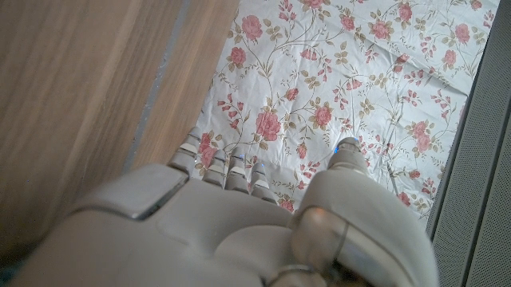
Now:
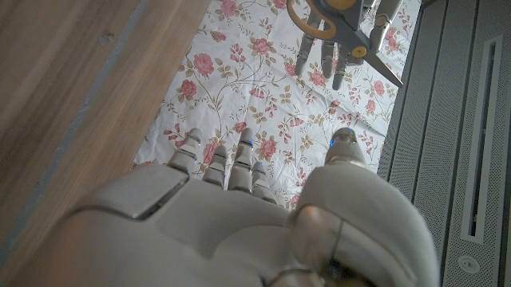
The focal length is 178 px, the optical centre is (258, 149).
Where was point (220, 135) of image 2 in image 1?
[272, 103]
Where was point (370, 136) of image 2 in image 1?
[446, 97]
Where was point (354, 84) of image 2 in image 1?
[427, 33]
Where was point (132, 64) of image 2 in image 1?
[197, 20]
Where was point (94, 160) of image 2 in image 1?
[169, 125]
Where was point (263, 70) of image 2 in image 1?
[316, 27]
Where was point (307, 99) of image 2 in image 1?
[367, 56]
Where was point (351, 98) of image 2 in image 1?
[423, 50]
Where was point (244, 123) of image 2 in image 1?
[296, 89]
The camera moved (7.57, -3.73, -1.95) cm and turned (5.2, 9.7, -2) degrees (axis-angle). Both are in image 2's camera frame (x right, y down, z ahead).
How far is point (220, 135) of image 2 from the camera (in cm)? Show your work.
Match in image 1: (272, 103)
Lens distortion: small
Corrected for the turn = (272, 103) rotated by (-5.2, -9.7, 2) degrees = (243, 120)
Disparity in x = 243 − 220 = 23 px
Pixels from centre = 243 − 258 = -15 px
Depth = (focal length × move right − pixels from centre × move ahead) ÷ disparity = (178 × 7.57 − (-15) × (-1.95)) ÷ 23 = (1347.46 − 29.25) ÷ 23 = 1318.21 ÷ 23 = 57.3 cm
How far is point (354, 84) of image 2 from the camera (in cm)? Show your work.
Match in image 1: (427, 33)
Lens distortion: small, but non-square pixels can throw off triangulation
Depth by eye ≈ 74.5 cm
